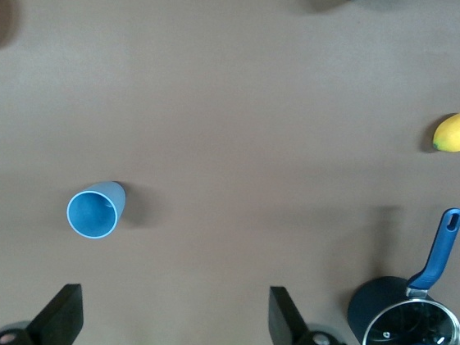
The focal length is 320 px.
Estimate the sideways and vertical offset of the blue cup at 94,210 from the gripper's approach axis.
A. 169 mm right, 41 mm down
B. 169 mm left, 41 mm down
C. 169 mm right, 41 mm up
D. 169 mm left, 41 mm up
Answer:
B
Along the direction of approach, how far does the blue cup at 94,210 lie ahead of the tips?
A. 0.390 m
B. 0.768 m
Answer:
A
